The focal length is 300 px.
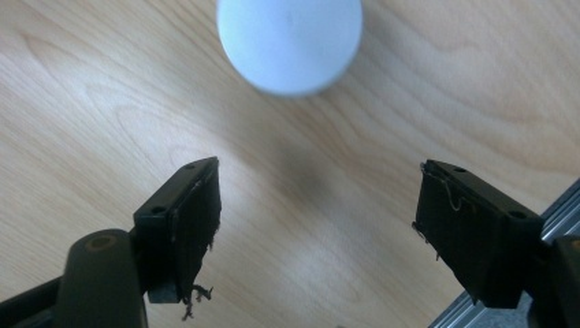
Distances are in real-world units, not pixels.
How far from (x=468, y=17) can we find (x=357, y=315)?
0.157m

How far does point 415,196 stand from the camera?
0.492 ft

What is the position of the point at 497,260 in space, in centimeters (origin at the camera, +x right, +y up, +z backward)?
(4.8, -2.2, -6.8)

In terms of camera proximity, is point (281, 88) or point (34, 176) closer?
point (281, 88)

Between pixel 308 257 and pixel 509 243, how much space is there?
10.0cm

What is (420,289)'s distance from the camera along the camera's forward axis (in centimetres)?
16.0

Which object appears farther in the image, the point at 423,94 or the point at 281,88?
the point at 423,94

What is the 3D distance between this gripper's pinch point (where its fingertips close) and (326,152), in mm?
34

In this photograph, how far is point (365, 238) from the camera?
152 millimetres

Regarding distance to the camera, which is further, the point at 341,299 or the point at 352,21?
the point at 341,299

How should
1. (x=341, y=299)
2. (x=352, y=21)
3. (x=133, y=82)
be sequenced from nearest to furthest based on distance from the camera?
(x=352, y=21)
(x=133, y=82)
(x=341, y=299)

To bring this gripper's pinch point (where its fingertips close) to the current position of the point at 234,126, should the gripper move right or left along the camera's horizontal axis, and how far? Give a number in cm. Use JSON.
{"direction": "left", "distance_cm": 3.4}

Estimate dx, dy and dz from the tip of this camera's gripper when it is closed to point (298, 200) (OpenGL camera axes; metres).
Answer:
(-0.004, -0.009, -0.034)

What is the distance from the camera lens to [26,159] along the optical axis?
135mm

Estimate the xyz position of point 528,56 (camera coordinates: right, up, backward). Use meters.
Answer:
(0.113, 0.051, -0.139)

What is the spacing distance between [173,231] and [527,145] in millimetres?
169

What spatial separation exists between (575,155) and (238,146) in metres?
0.170

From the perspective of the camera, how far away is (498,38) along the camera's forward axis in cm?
13.6

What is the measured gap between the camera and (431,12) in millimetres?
132

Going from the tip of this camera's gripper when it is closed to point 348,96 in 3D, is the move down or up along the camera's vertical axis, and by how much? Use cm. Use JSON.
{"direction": "up", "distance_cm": 4.0}

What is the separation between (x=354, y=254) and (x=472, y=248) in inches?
3.30

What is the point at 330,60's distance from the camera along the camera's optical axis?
0.274ft

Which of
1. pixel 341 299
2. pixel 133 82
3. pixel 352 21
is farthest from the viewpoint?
pixel 341 299

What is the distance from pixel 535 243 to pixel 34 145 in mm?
186

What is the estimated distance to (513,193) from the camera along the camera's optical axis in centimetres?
15.3

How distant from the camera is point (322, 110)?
13.8cm

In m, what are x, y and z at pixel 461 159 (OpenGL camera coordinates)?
(0.086, 0.003, -0.147)
